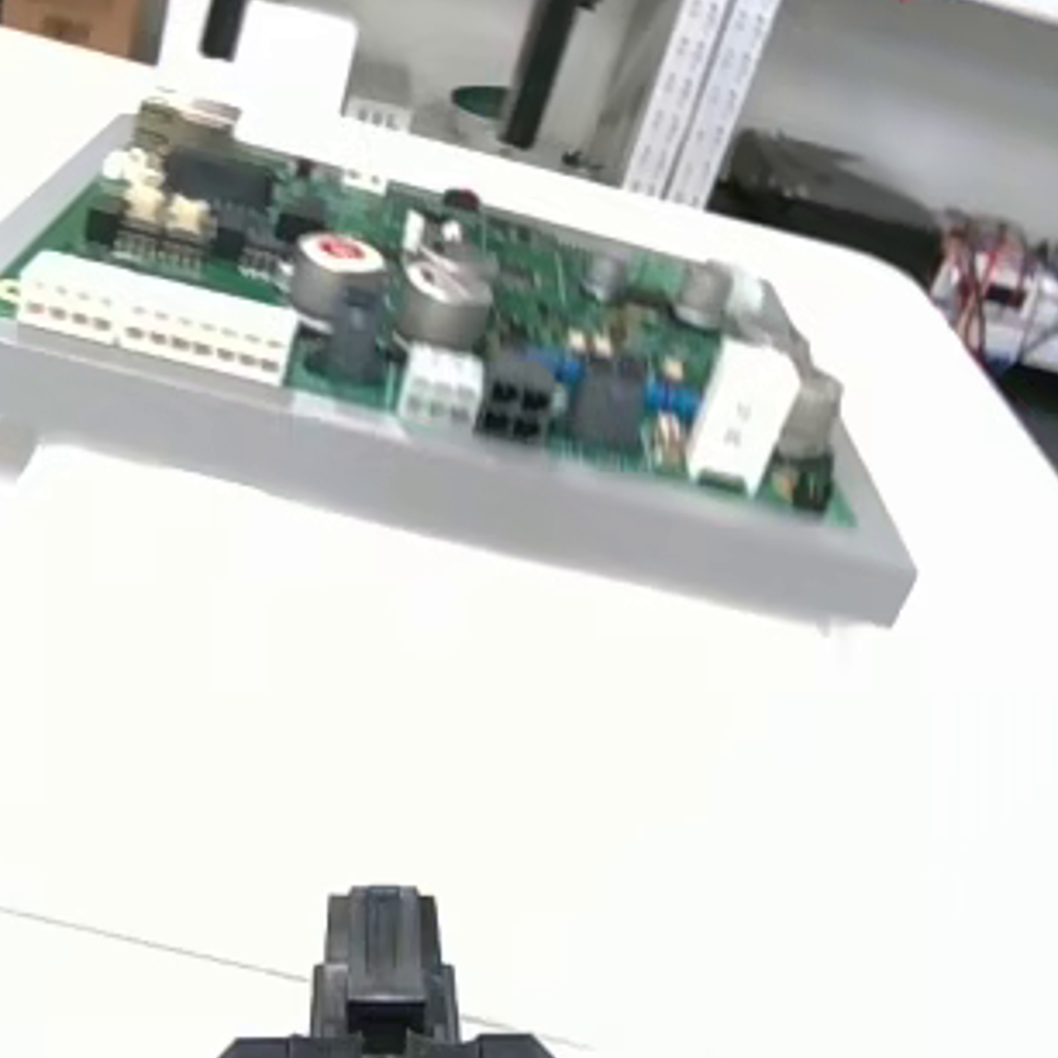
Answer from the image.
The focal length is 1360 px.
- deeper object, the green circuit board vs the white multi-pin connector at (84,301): the green circuit board
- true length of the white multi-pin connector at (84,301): 5.3 cm
